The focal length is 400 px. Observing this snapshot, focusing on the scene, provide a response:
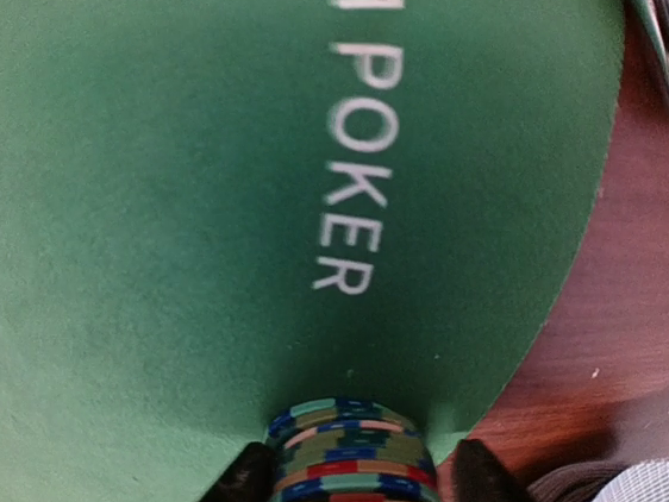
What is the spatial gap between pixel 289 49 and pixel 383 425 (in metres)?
0.078

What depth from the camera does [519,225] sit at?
0.073 metres

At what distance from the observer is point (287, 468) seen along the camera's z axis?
0.076m

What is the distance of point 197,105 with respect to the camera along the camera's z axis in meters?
0.062

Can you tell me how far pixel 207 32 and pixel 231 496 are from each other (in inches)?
3.30

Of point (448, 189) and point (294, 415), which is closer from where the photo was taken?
point (448, 189)

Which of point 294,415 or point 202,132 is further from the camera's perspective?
point 294,415

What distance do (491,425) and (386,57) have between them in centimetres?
9.9

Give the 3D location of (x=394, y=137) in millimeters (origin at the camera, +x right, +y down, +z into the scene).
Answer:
(10, -19, 65)

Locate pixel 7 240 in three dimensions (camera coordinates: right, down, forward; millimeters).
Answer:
(-76, -2, 73)

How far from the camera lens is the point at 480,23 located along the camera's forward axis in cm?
5.6

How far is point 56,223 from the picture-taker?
71mm

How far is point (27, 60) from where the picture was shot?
56mm

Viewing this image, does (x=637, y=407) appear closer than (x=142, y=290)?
No

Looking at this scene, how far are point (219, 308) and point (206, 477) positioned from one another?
68 millimetres

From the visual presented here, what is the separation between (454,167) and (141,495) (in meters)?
0.147

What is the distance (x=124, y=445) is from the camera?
0.338ft

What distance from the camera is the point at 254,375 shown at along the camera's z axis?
0.290 feet

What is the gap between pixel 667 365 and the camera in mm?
97

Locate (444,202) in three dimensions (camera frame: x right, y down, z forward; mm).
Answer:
(20, -9, 71)

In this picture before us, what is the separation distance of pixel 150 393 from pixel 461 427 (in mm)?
82
